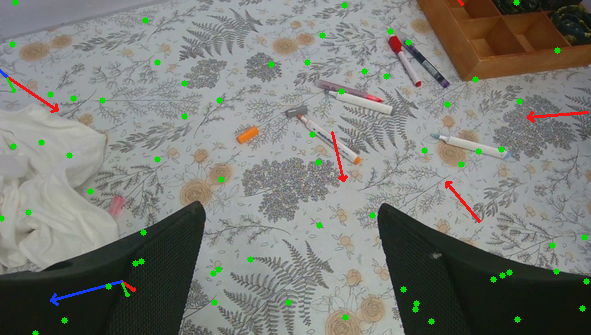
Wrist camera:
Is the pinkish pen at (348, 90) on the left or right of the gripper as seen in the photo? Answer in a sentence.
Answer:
Measured against the claw, the pinkish pen at (348, 90) lies right.
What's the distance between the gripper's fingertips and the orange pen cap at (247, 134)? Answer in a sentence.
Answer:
The orange pen cap at (247, 134) lies roughly 0.283 m from the fingertips.
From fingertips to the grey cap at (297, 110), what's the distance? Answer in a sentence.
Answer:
The Euclidean distance from the gripper fingertips to the grey cap at (297, 110) is 0.311 m.
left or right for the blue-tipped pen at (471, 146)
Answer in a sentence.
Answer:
Measured against the claw, the blue-tipped pen at (471, 146) lies right.
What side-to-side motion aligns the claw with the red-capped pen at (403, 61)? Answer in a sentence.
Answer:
The lateral move that lines the hand up with the red-capped pen at (403, 61) is 0.181 m to the right.
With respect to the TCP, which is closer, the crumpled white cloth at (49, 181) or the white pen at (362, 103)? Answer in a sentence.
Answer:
Looking at the crumpled white cloth at (49, 181) and the white pen at (362, 103), the one closer to the robot's fingers is the crumpled white cloth.
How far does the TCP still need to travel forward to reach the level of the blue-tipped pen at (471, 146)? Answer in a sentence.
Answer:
To be level with the blue-tipped pen at (471, 146), the gripper must still advance 0.227 m.
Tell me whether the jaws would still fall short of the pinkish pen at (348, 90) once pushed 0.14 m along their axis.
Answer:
yes
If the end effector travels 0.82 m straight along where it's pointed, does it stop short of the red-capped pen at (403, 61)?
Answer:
no
